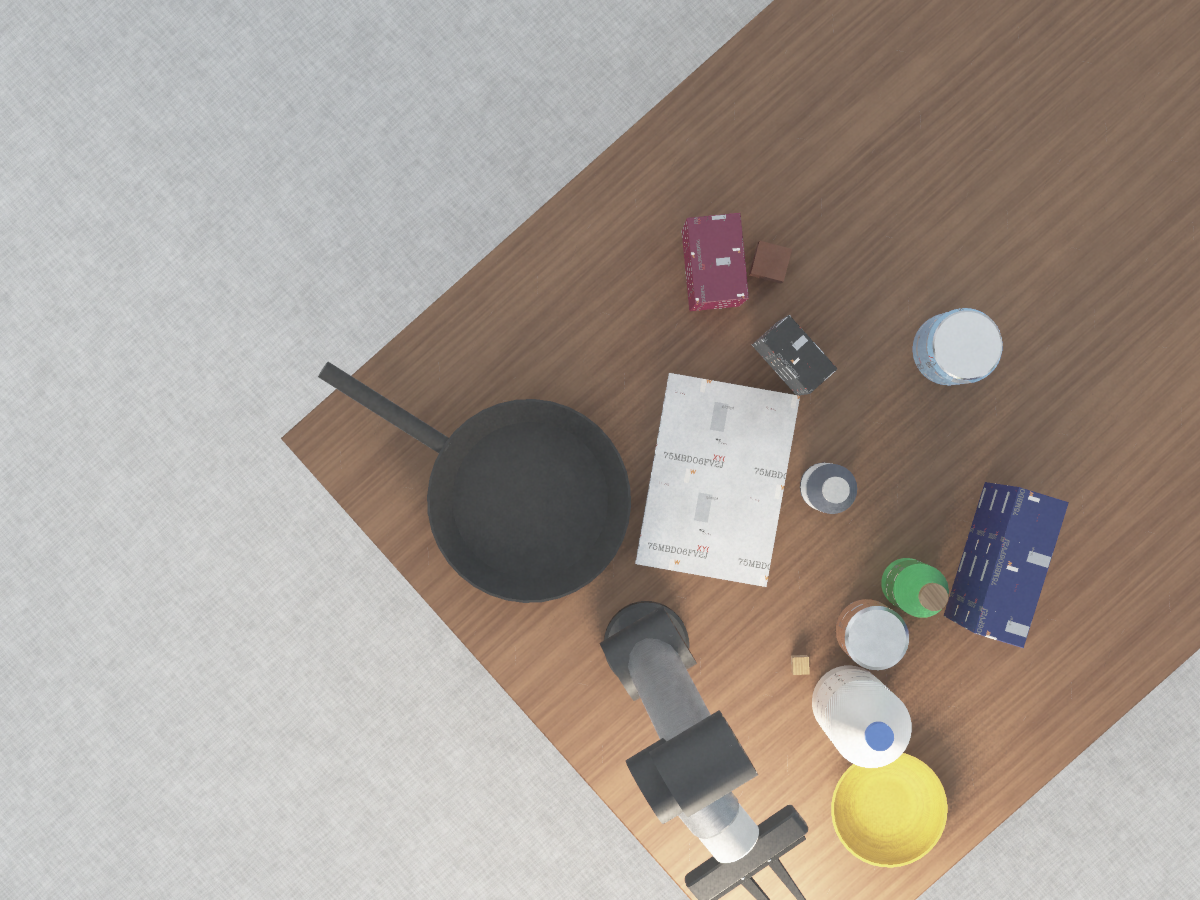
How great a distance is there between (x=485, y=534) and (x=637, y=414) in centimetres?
23.1

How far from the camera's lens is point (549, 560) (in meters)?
2.753

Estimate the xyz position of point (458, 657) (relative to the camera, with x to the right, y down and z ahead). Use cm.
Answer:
(-21.0, 30.7, 342.0)

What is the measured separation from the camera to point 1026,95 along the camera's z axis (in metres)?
2.751

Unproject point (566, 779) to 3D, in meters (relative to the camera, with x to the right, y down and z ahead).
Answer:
(-0.050, 0.488, 3.421)

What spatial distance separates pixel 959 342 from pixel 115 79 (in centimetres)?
144.5

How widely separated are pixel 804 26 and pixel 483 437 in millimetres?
621

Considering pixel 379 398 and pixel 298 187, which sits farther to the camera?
pixel 298 187

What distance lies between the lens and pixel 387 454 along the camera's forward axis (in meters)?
2.756

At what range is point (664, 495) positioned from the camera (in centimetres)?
273.4

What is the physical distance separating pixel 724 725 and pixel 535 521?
514 millimetres

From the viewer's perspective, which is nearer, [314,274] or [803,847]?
[803,847]

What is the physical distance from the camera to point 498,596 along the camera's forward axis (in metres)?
2.713

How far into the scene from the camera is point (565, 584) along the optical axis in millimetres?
2727

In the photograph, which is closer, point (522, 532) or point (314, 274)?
point (522, 532)

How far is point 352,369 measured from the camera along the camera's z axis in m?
3.415

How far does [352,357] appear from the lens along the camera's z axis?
3.415 meters
